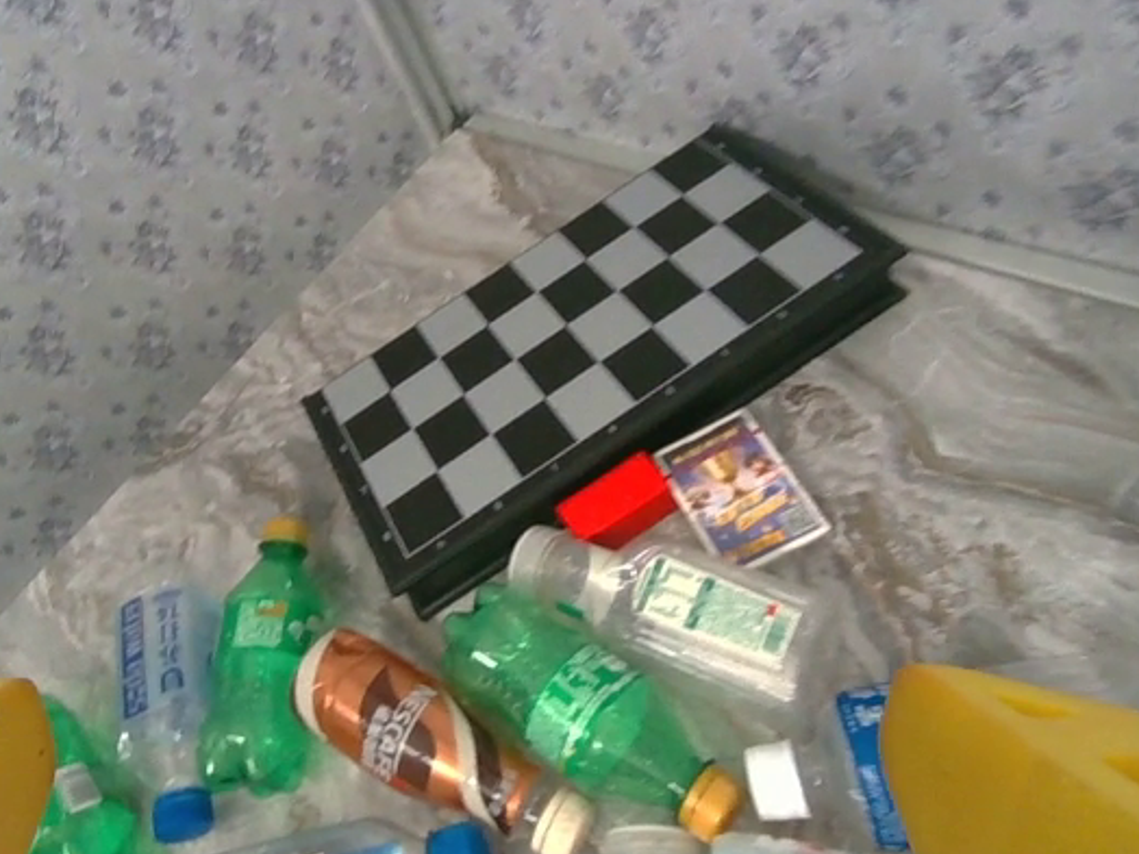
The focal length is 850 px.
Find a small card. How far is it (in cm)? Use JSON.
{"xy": [751, 511], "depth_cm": 45.4}
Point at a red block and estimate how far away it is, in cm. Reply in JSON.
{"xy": [620, 505], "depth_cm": 47.3}
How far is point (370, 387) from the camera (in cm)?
58.2
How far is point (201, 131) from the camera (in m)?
0.68
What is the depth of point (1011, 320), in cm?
47.9
